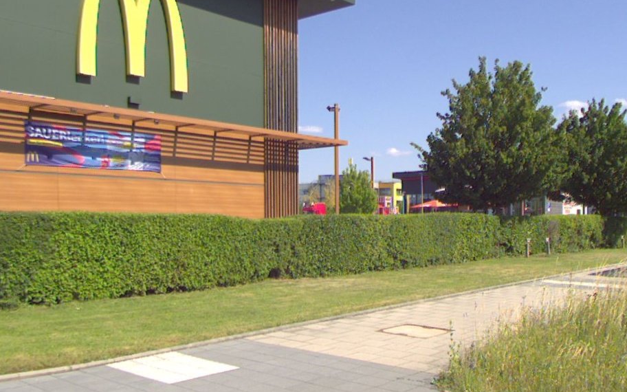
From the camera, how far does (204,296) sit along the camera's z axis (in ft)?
39.2

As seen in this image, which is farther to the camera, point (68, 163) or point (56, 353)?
point (68, 163)

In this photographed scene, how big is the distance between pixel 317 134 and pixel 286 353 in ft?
52.6

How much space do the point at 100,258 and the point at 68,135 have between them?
7.09m

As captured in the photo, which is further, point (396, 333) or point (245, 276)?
point (245, 276)

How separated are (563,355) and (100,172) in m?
14.2

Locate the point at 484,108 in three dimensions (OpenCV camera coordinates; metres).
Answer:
(5.71, -2.79, 22.99)

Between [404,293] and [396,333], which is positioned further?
[404,293]

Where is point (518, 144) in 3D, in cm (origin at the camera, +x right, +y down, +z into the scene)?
(676, -162, 2254)

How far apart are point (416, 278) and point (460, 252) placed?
204 inches

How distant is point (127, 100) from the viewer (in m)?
18.9

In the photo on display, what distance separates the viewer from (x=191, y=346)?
308 inches

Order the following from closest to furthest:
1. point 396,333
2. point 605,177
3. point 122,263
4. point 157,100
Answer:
point 396,333
point 122,263
point 157,100
point 605,177

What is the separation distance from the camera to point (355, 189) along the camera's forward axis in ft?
154

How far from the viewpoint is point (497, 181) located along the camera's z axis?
22.1 metres

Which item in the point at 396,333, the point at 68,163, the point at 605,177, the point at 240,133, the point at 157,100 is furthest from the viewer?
the point at 605,177

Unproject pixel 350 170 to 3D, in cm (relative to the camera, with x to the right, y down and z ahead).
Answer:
(262, -169, 4782)

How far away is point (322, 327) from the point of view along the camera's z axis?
9.13 metres

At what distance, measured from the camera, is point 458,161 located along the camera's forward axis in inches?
887

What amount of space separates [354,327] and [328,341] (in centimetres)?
96

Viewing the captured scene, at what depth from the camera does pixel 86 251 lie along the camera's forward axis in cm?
1127

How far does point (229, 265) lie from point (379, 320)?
4.59m

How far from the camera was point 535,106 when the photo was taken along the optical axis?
2526 cm
